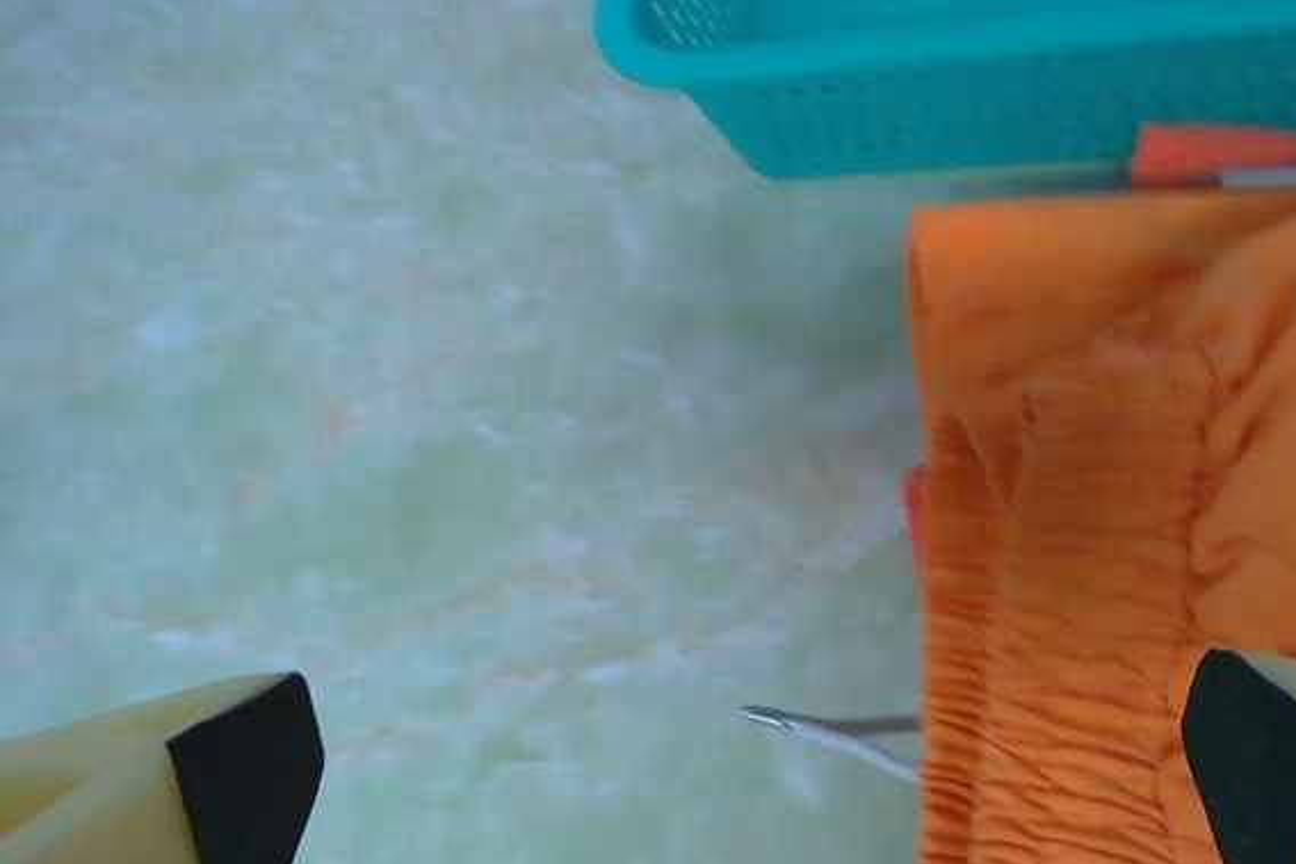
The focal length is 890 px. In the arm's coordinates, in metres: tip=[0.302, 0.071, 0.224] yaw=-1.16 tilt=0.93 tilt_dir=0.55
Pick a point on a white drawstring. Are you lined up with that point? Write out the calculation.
White drawstring: pixel (833, 730)
Going straight down, the gripper lands at: (881, 786)
Error right in the picture ≈ -0.013 m
Error up in the picture ≈ 0.017 m
Picture right, in the arm's axes = (cos(yaw), sin(yaw)) = (cos(-1.16), sin(-1.16)) = (0.399, -0.917)
Picture up, in the arm's axes = (-sin(yaw), cos(yaw)) = (0.917, 0.399)
Move = error right · picture right + error up · picture up = -0.013 · (0.399, -0.917) + 0.017 · (0.917, 0.399) = (0.010, 0.019) m
New position = tip + move = (0.302, 0.071) + (0.010, 0.019) = (0.312, 0.090) m
Length of the move = √(0.010² + 0.019²) = 0.021 m
Lined up (within 0.02 m)? 0.021 ≥ 0.02, so no
